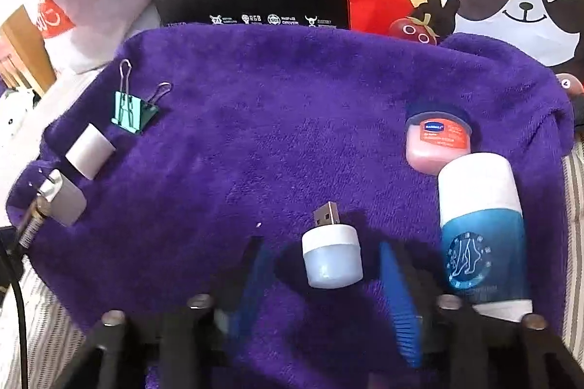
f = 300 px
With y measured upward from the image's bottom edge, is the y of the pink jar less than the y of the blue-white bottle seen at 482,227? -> No.
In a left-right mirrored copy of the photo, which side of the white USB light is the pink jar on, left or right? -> Left.
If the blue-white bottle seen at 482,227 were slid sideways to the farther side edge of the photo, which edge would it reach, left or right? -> Left.
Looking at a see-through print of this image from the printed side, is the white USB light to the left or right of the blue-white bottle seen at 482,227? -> Left.
